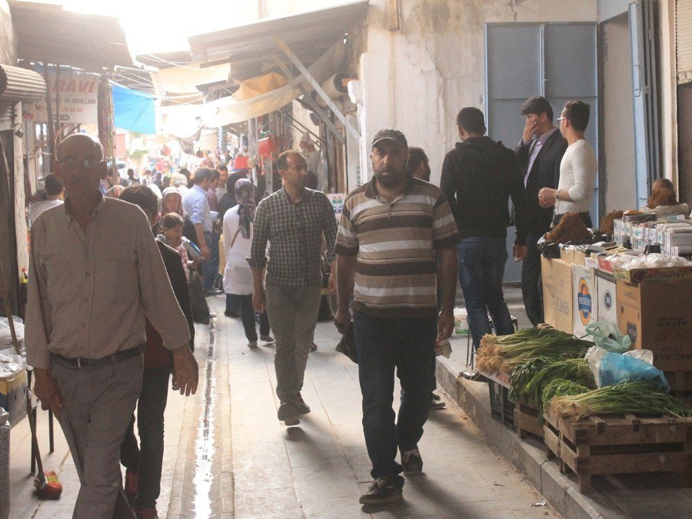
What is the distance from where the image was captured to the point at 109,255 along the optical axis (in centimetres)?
402

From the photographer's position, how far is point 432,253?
5.25 m

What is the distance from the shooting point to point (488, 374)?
20.3ft

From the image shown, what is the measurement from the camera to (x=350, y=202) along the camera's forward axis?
17.7 ft

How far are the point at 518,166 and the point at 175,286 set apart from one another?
11.3 feet

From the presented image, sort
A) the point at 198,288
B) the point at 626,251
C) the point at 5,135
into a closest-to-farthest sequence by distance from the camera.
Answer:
the point at 626,251 → the point at 198,288 → the point at 5,135

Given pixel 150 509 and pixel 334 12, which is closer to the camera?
pixel 150 509

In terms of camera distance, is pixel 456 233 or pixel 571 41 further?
pixel 571 41

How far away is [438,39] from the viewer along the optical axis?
12.3 meters

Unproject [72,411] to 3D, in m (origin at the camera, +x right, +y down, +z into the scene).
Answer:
(-1.26, 0.70, 4.09)

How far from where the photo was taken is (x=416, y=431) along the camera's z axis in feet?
18.6

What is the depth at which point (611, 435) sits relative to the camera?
472 centimetres

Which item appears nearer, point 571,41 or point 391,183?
point 391,183

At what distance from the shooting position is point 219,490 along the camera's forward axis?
19.1 ft

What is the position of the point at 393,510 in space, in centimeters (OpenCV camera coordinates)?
(28, 148, 522)

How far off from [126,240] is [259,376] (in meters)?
5.22

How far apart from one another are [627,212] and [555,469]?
8.84 feet

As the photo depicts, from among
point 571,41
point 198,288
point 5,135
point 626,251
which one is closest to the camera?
point 626,251

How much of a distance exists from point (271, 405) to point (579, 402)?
363 centimetres

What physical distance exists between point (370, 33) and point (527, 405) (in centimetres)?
770

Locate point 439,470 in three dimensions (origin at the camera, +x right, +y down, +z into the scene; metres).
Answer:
(0.63, 1.42, 5.96)

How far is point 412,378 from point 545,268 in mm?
2575

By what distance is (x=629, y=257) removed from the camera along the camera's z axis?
19.4 ft
